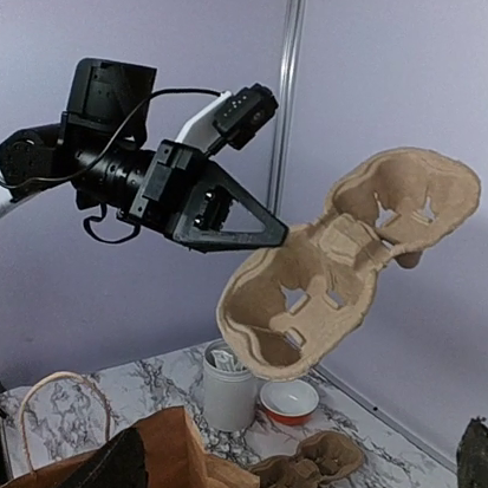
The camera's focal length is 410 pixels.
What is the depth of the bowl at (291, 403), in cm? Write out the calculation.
Physical size ≈ 11.3 cm
Edge pixels: (261, 402), (318, 402)
Size in pixels = 318 - 261 = 57 px
Depth = focal length * physical size / size in pixels = 410 * 11.3 / 57 = 81.3 cm
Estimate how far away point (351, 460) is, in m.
0.65
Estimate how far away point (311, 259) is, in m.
0.30
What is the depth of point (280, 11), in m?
0.90
